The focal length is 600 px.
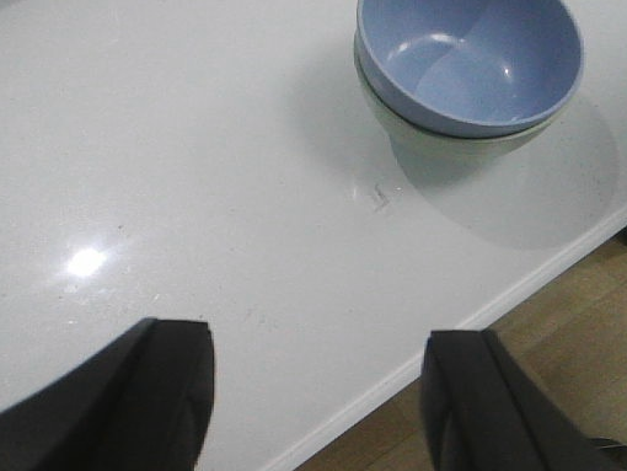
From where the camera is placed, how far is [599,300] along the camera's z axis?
44.04 inches

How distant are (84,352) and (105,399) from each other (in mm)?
274

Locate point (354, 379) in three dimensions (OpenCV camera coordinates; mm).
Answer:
(22, 78, 328)

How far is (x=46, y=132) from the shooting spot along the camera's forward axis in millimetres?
405

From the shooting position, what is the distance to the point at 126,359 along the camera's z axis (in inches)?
3.83

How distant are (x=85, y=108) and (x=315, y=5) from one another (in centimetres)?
18.1

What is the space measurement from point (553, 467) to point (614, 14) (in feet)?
1.47

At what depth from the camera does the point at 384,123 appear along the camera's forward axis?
346mm

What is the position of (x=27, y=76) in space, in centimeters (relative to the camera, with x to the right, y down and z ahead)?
(-19.9, -11.0, 42.6)

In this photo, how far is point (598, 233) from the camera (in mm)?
362

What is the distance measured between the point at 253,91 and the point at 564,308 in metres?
0.90

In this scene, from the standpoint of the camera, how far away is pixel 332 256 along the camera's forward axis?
359 millimetres

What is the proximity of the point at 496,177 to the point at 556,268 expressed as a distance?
0.221 ft

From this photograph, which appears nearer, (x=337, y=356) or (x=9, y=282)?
(x=337, y=356)

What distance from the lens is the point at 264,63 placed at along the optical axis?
16.75 inches

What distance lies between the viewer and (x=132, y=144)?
1.308ft

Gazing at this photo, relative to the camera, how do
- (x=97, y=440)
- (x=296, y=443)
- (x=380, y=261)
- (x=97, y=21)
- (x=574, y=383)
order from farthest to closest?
(x=574, y=383) > (x=97, y=21) > (x=380, y=261) > (x=296, y=443) > (x=97, y=440)

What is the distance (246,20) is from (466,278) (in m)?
0.25

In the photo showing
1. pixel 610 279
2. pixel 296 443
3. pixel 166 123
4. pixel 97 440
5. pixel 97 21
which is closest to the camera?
pixel 97 440

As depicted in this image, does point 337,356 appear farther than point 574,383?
No

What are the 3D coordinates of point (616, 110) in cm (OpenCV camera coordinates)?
(20.2, -8.3, 39.9)

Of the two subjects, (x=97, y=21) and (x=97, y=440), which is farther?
(x=97, y=21)

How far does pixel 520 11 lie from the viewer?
0.38m
